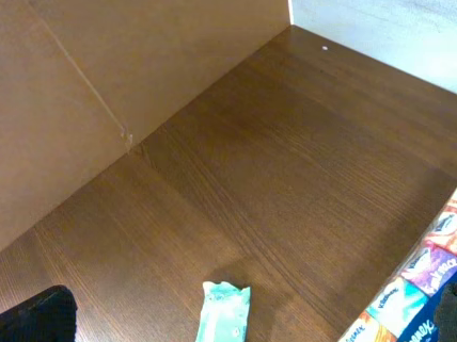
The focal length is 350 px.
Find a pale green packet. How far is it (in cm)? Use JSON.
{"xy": [220, 340], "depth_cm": 38.1}
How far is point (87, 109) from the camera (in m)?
0.516
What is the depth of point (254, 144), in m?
0.577
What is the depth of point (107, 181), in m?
0.584
